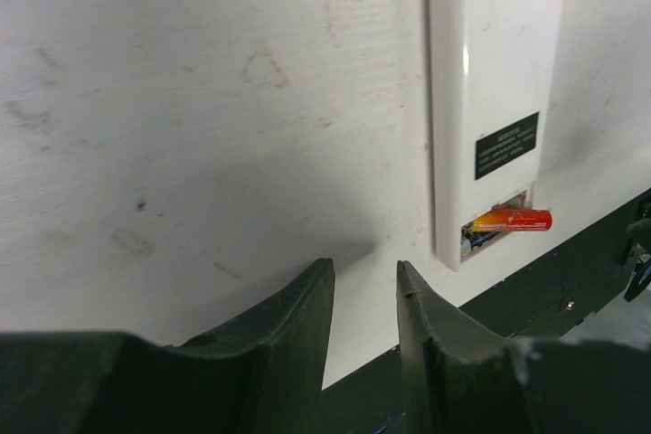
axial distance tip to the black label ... 43 mm
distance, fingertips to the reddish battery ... 76 mm
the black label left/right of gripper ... right
